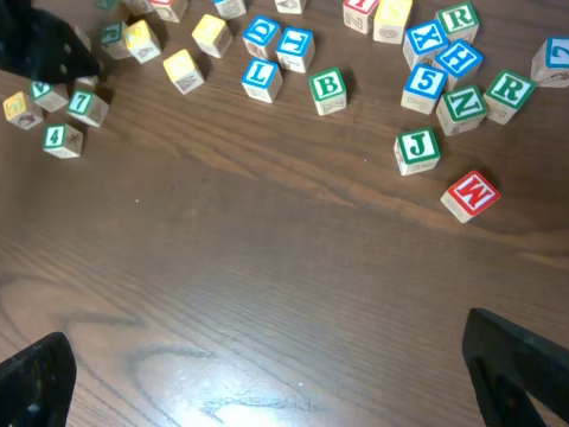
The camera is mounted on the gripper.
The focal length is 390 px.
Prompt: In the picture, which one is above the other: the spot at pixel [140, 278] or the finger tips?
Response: the spot at pixel [140, 278]

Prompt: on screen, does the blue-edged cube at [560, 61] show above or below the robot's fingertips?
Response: above

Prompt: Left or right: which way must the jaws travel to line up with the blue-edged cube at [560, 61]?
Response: right

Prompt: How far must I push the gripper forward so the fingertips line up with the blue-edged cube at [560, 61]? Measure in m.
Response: 0.277 metres

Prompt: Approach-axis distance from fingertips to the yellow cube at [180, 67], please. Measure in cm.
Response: 37.7 centimetres

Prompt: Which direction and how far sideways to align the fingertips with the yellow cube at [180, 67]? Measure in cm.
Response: left: 8.4 centimetres

